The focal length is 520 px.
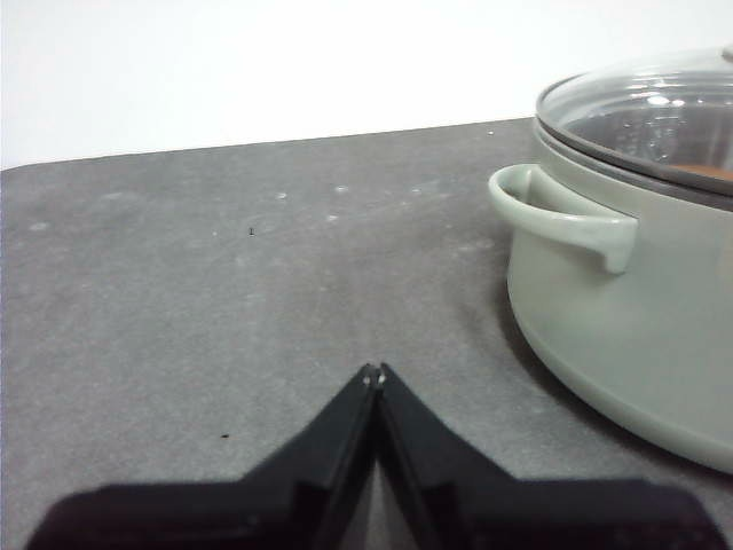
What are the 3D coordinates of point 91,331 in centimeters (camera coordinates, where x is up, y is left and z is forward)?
(-3.9, 19.8, 36.4)

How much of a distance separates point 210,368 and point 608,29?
0.709 meters

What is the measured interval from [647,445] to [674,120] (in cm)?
21.0

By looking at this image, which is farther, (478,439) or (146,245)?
(146,245)

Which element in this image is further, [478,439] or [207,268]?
[207,268]

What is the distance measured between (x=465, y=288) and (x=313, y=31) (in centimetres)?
45.3

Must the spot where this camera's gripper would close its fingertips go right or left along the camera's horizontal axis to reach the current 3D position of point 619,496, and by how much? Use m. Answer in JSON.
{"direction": "right", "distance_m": 0.026}

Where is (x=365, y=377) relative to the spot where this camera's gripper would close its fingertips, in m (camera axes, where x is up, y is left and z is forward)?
(0.003, 0.002, -0.012)

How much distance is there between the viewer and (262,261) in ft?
1.437

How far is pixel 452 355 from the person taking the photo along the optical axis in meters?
0.327

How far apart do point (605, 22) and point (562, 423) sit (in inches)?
25.73

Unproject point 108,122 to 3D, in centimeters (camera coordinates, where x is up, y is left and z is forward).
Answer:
(20.3, 35.1, 68.9)

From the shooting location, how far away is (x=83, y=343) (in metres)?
0.353

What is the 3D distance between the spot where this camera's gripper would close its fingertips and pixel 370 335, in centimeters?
21.6

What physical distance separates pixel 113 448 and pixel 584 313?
0.248m

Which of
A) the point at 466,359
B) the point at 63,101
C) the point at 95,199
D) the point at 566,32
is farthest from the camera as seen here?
the point at 566,32

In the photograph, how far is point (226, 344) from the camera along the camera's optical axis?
13.62 inches

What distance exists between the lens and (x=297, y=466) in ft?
0.269

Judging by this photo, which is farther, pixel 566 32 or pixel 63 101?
pixel 566 32

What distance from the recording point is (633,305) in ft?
0.711

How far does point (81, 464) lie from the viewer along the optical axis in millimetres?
268

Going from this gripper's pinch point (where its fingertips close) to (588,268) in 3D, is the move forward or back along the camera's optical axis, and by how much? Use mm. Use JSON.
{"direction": "forward", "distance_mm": 95}

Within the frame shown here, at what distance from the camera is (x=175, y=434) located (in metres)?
0.283

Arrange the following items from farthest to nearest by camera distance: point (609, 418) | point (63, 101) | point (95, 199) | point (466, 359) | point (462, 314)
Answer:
point (63, 101)
point (95, 199)
point (462, 314)
point (466, 359)
point (609, 418)

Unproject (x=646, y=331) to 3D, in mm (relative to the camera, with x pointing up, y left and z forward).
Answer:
(-23, -113, 217)

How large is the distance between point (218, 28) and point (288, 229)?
0.334m

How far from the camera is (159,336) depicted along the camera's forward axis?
35.6cm
